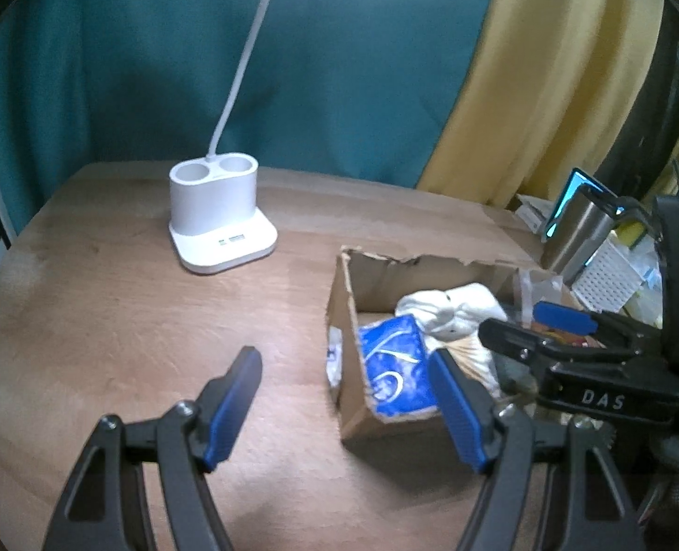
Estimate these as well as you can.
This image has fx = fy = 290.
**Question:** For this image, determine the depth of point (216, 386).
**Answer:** approximately 3.3 in

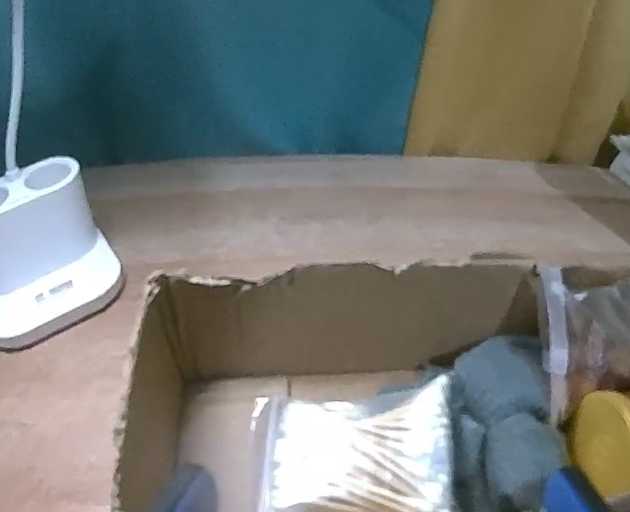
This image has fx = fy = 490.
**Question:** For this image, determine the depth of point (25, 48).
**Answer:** approximately 14.0 in

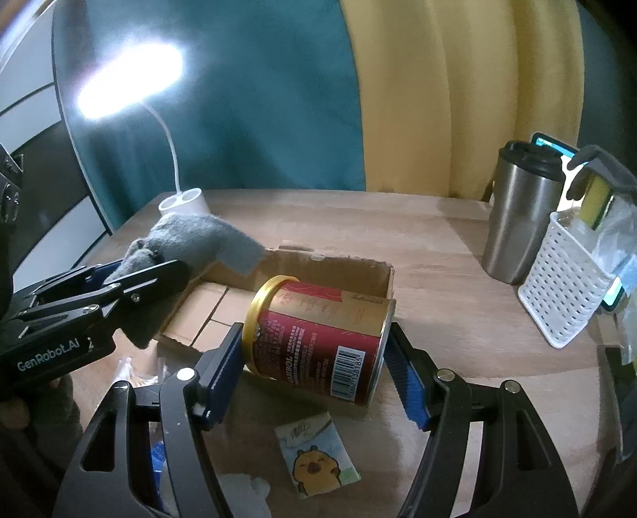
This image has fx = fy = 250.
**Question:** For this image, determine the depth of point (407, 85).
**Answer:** approximately 11.0 in

